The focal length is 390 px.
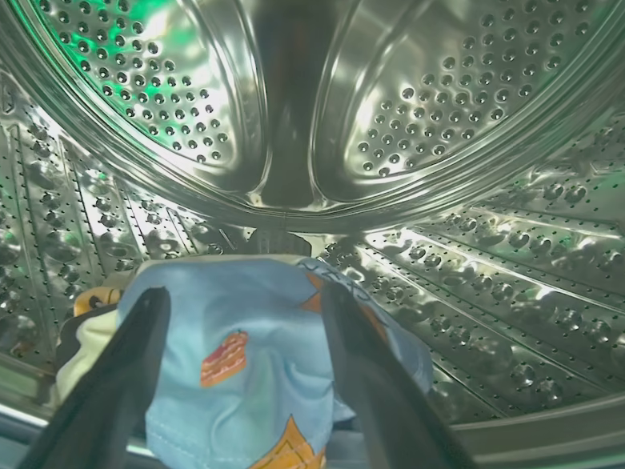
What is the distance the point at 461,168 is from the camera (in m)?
0.33

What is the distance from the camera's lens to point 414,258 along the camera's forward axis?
0.33 m

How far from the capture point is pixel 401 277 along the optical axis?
0.33m

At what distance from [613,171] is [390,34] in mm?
172

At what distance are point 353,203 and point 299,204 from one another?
4.8 cm

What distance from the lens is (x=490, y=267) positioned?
0.30 m

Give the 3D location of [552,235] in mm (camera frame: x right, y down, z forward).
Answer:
(158, 1, 279)

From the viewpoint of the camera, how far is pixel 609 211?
25.8 cm

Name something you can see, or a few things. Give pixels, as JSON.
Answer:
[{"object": "clothes", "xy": [257, 378]}]

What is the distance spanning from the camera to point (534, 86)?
29.5 cm

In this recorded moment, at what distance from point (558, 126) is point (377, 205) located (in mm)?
142

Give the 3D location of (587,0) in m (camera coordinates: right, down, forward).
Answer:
(0.176, -0.150, 0.260)

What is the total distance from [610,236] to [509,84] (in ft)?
0.41

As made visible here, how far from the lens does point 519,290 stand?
0.911 ft

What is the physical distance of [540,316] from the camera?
26.2 cm
